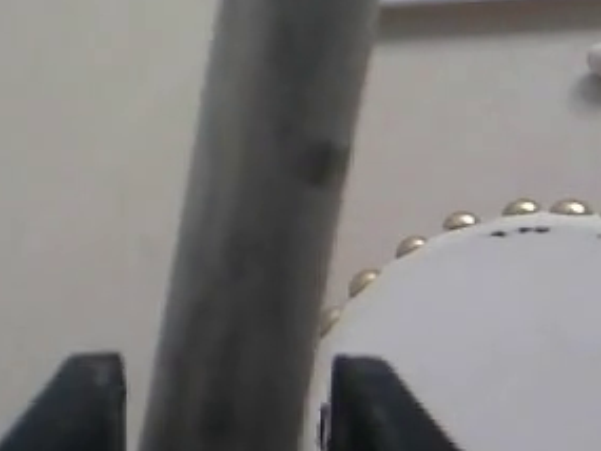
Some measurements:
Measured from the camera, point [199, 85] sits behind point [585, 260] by 21.8 cm.
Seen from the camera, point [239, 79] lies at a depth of 10.0 cm.
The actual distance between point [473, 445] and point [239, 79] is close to 15.3 cm.
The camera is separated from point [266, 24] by 9.8 cm.
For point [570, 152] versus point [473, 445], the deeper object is point [570, 152].
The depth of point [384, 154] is 41.6 cm.
